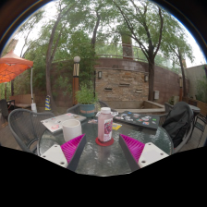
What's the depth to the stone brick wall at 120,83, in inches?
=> 130.9in.
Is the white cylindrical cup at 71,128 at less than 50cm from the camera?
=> yes
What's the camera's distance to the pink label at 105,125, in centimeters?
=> 32.6cm or so.
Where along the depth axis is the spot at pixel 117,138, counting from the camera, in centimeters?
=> Roughly 38.5cm from the viewpoint.
